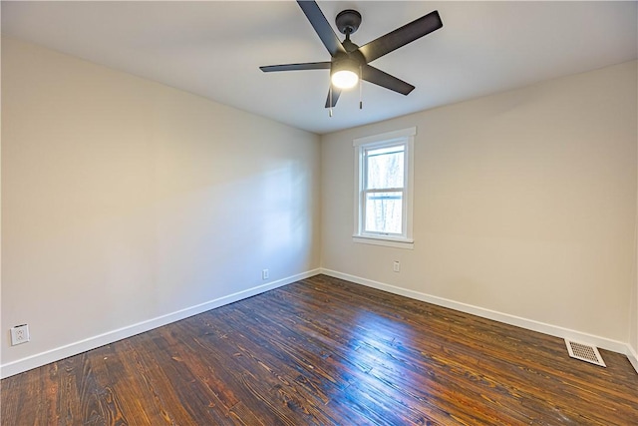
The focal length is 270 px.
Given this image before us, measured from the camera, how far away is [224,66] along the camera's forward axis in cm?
226

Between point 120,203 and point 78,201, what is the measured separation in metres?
0.28

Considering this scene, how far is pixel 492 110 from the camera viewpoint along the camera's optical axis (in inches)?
109

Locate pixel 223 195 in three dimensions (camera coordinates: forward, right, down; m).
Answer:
(3.13, -1.12, -0.21)

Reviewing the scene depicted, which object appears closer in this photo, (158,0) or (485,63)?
(158,0)

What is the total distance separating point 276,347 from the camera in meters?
2.29

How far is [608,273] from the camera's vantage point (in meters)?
2.25

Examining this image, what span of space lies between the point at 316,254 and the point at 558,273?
301cm

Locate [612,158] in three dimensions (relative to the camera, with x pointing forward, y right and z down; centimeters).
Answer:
(221, 244, -46)

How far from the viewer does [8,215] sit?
6.14 ft

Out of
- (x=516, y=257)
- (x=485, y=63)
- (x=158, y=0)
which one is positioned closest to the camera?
(x=158, y=0)

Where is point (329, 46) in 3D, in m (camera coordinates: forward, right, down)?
(1.56, 0.06, -0.98)

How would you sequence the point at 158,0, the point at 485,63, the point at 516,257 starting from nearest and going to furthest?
the point at 158,0 < the point at 485,63 < the point at 516,257

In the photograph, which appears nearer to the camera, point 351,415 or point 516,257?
point 351,415

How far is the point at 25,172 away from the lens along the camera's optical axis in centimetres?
193

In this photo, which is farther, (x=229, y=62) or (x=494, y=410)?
(x=229, y=62)

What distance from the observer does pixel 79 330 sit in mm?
2186

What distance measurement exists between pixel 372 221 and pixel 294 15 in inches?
111

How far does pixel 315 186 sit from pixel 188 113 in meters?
2.13

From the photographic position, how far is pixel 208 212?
301 cm

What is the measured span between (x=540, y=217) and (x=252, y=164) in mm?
3172

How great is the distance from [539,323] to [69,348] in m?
4.15

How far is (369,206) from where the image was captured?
395cm
